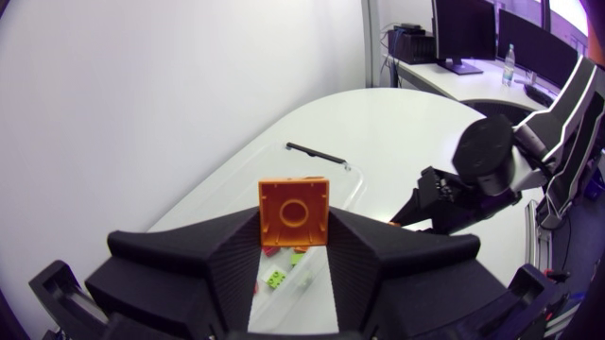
Prompt: From where the camera stands, is the spot at pixel (261, 314) or the spot at pixel (263, 176) closer?
Response: The spot at pixel (261, 314)

Prompt: Is the spot at pixel (356, 55) nearer to the camera than the spot at pixel (391, 105), or the other way round?
Response: The spot at pixel (391, 105)

Prompt: Relative to the spot at pixel (126, 102), how far back does the spot at pixel (160, 195) sit? Use m.
Response: About 0.135 metres

